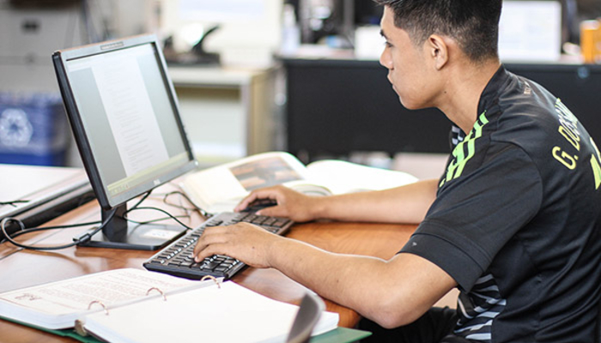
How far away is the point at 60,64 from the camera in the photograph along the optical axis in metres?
1.18

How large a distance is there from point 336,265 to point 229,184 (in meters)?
0.63

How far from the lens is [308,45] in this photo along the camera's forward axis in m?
4.64

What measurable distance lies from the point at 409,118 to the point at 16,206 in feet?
8.57

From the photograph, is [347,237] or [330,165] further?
[330,165]

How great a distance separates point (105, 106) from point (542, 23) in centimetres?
303

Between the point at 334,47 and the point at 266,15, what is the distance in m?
0.48

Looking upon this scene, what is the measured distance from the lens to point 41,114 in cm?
392

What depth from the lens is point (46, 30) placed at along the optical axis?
14.1 feet

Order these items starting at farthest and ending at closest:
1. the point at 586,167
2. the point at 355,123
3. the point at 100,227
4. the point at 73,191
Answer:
the point at 355,123 → the point at 73,191 → the point at 100,227 → the point at 586,167

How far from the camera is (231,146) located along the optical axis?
4258mm

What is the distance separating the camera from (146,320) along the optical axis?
91 centimetres

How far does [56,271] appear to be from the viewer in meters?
1.18

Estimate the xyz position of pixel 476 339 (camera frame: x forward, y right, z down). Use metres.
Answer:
(1.15, 0.29, 0.28)

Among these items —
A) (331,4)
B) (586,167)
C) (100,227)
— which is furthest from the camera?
(331,4)

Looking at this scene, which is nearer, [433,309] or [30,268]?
[30,268]

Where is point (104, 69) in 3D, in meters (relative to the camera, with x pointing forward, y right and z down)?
(1.29, -0.37, -0.19)

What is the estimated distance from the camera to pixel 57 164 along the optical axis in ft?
13.3

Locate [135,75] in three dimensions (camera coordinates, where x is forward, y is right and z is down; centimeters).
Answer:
(138, -33, -19)

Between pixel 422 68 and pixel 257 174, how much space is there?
622 millimetres

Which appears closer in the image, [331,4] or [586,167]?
[586,167]

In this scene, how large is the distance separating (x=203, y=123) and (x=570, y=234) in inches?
132

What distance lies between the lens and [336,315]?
0.95m
